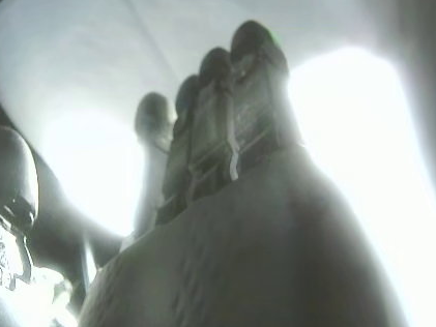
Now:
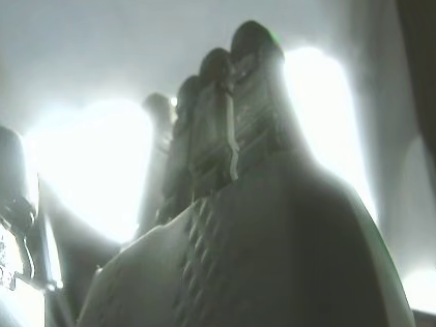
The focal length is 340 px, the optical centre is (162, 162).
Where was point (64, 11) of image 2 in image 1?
[90, 35]
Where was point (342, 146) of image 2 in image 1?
[400, 158]
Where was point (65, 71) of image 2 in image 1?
[95, 95]
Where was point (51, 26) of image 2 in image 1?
[79, 51]
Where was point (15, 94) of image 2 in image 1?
[49, 121]
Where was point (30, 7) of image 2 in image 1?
[58, 34]
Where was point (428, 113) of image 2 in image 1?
out of view
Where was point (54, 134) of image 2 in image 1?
[87, 158]
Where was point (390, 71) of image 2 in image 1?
out of view
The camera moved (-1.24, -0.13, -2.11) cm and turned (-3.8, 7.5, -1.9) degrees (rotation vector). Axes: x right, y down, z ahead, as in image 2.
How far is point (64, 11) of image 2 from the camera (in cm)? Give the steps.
In image 1: (90, 35)
Lens distortion: small
Without the rotation = (90, 35) rotated by (3.8, -7.5, 1.9) degrees = (44, 0)
Shift in x = 44 − 64 = -20 px
Pixels from centre = 44 − 162 = -118 px
Depth = (focal length × move right − pixels from centre × move ahead) ÷ shift = (340 × (-1.24) − (-118) × (-2.11)) ÷ (-20) = (-421.6 − 248.98) ÷ (-20) = -670.58 ÷ (-20) = 33.5 cm
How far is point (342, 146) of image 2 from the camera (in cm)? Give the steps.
In image 1: (400, 158)
Lens distortion: small
Without the rotation = (400, 158) rotated by (3.8, -7.5, 1.9) degrees = (340, 143)
Shift in y = 143 − 146 = -3 px, too small to triangulate
Depth ≈ 32.8 cm
